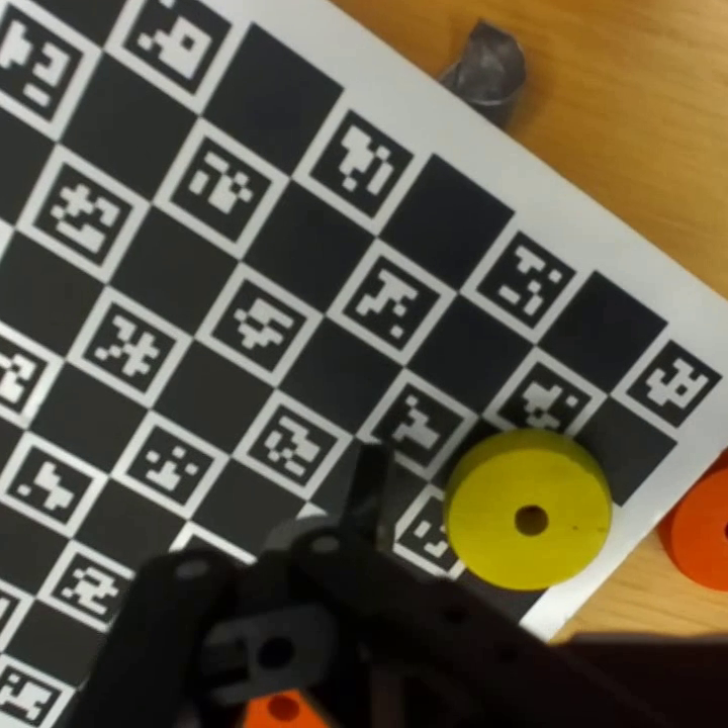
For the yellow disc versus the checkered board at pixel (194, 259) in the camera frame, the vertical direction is down.
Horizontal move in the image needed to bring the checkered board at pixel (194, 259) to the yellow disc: right.
